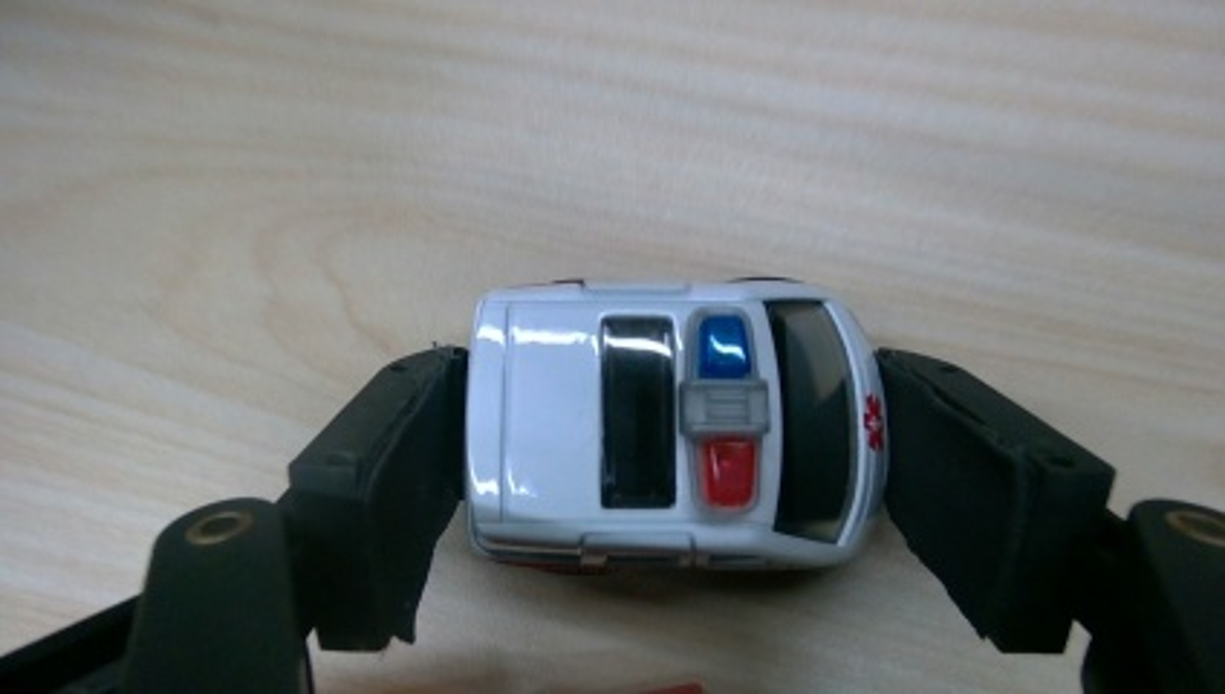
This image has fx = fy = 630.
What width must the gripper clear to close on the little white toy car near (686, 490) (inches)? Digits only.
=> 1.2
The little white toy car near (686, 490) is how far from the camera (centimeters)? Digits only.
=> 6.5
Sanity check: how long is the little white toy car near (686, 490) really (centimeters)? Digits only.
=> 4.8
